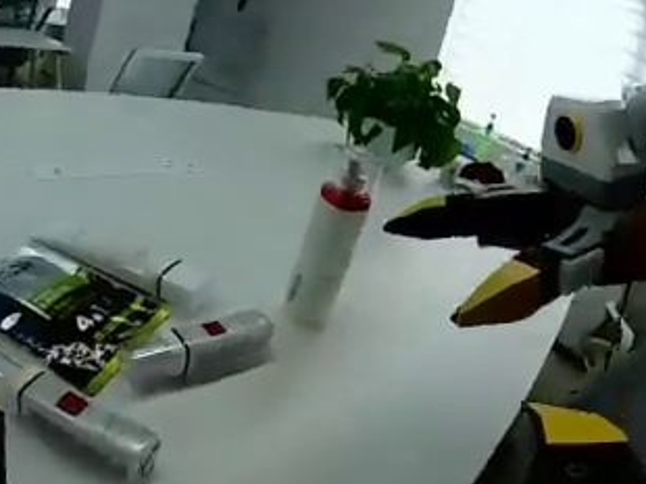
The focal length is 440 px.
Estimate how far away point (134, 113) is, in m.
1.005
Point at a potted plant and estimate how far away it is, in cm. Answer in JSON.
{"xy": [401, 107], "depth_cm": 102.4}
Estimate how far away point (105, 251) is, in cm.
38.9
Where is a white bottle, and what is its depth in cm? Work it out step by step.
Location: (328, 249)
Opposite edges: (307, 232), (355, 247)
Apparent size = sqrt((355 - 307)^2 + (247 - 232)^2) = 50 px
Real size ≈ 4.4 cm
Depth = focal length * real size / apparent size = 440 * 4.4 / 50 = 38.7 cm
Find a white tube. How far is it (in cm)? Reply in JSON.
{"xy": [119, 270], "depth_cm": 37.8}
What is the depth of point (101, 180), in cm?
59.2
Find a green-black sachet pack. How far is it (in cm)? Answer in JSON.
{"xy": [67, 311], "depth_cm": 32.0}
